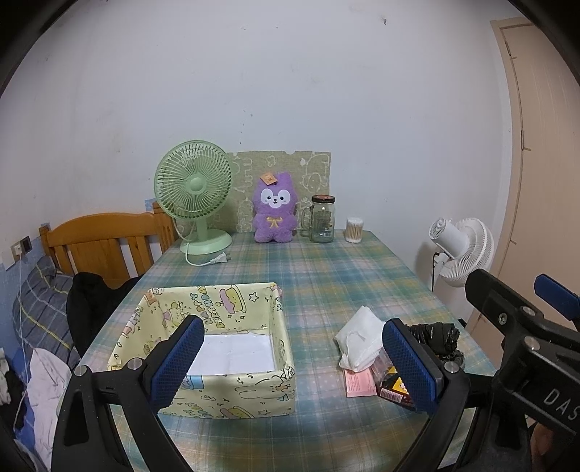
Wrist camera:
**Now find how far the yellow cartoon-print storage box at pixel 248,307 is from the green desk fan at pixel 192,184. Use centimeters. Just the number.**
35.7

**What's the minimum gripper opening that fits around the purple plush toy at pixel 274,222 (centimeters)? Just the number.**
12.8

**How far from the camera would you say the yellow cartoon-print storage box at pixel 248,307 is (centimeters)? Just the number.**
31.0

